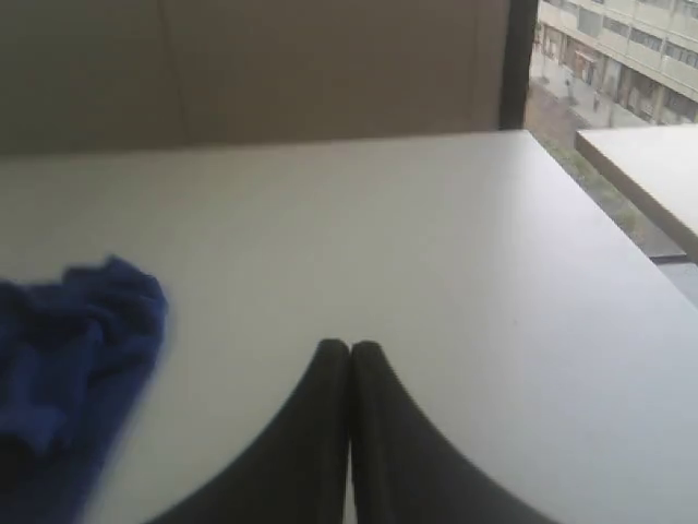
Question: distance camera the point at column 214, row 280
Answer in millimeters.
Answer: 467 millimeters

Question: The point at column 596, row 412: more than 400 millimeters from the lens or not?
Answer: no

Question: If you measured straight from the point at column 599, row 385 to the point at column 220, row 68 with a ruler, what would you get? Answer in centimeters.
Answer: 72.5 centimeters

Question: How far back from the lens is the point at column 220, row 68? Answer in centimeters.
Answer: 85.8 centimeters

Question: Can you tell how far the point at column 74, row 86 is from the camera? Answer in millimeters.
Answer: 843 millimeters

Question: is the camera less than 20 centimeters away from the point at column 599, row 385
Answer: no

